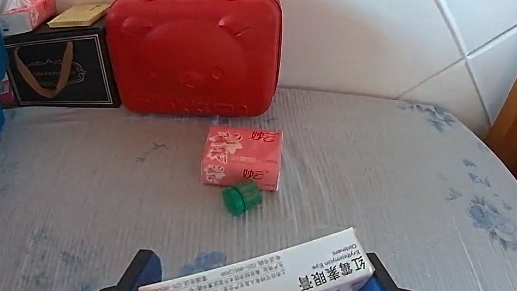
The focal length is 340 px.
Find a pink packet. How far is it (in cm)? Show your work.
Position in the image: (238, 155)
Edges: (203, 153), (280, 161)
Apparent size = sqrt((280 - 203)^2 + (161 - 153)^2) = 77 px
Real size ≈ 11.3 cm
Distance = focal length * real size / apparent size = 340 * 11.3 / 77 = 49.9 cm
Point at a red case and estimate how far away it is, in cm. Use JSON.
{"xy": [189, 49], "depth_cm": 49.8}
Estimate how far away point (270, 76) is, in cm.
55.9
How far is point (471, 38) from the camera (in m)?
0.603
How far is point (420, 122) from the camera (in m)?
0.670
